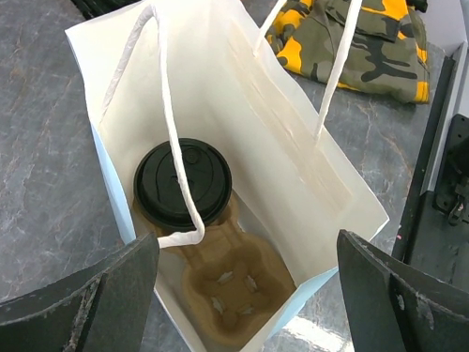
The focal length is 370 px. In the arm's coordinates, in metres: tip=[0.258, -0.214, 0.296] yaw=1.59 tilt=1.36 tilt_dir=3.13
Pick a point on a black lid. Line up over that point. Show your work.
Black lid: pixel (158, 196)
Where the gripper would land: (212, 327)
Error right in the picture ≈ -0.055 m
Error up in the picture ≈ 0.092 m
Picture right, in the arm's axes = (cos(yaw), sin(yaw)) = (cos(1.59), sin(1.59)) = (-0.019, 1.000)
Picture up, in the arm's axes = (-sin(yaw), cos(yaw)) = (-1.000, -0.019)
Move = error right × picture right + error up × picture up = -0.055 × (-0.019, 1.000) + 0.092 × (-1.000, -0.019) = (-0.091, -0.057) m
Goal = tip + move = (0.258, -0.214) + (-0.091, -0.057) = (0.167, -0.271) m
Distance to move = √((-0.091)² + (-0.057)²) = 0.107 m
Lined up already (within 0.02 m)? 0.107 ≥ 0.02, so no
